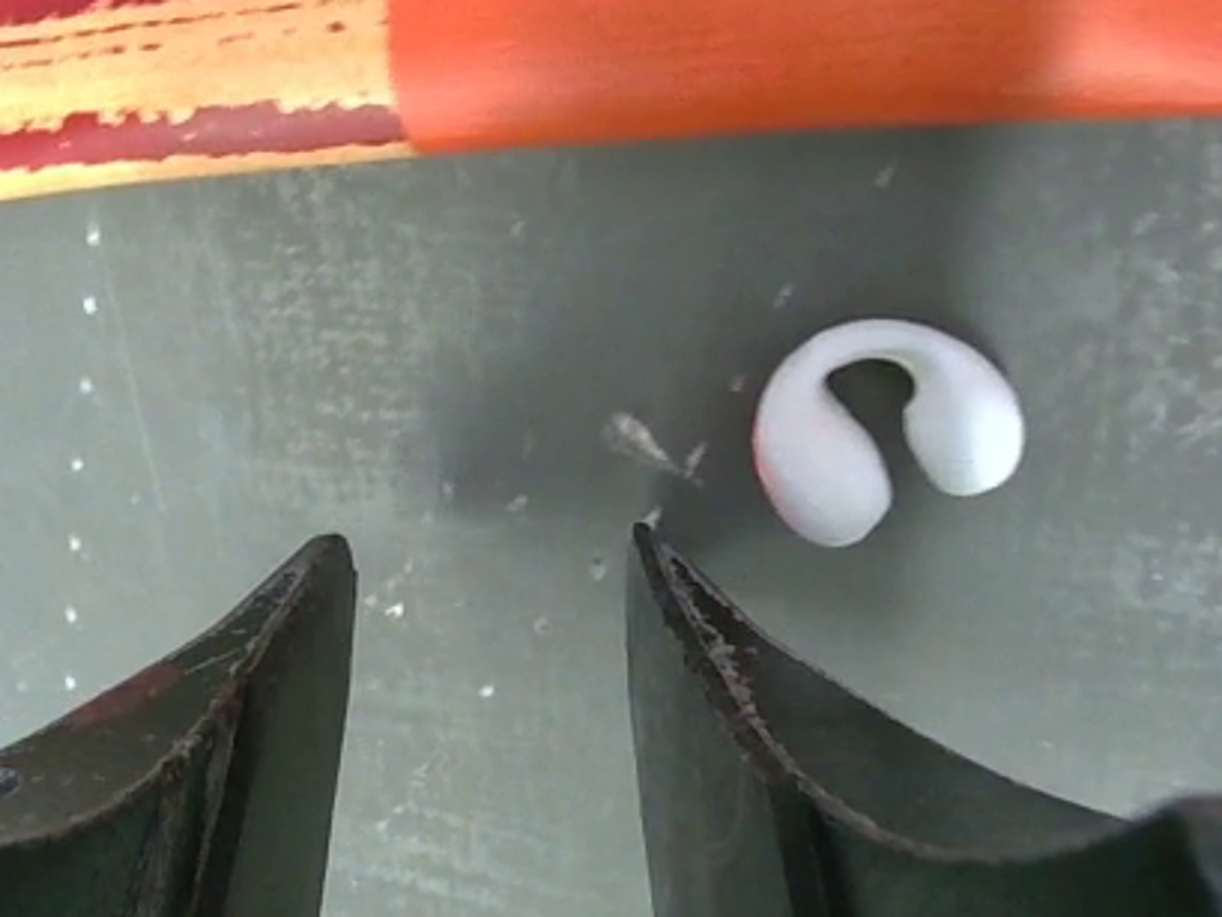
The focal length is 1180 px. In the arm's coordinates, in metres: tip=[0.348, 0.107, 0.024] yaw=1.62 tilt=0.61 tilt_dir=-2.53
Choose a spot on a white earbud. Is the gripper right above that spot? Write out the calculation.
White earbud: at (823, 467)
Spot straight below the gripper: (516, 526)
Gap right in the picture ≈ 0.039 m
Gap up in the picture ≈ 0.017 m
Picture right, in the arm's axes = (cos(yaw), sin(yaw)) = (cos(1.62), sin(1.62)) = (-0.049, 0.999)
Picture up, in the arm's axes = (-sin(yaw), cos(yaw)) = (-0.999, -0.049)
Move = gap right × picture right + gap up × picture up = 0.039 × (-0.049, 0.999) + 0.017 × (-0.999, -0.049) = (-0.019, 0.038) m
Target = tip + move = (0.348, 0.107) + (-0.019, 0.038) = (0.329, 0.145) m
Distance to move = √((-0.019)² + 0.038²) = 0.042 m
Lined up (within 0.02 m)? 0.042 ≥ 0.02, so no
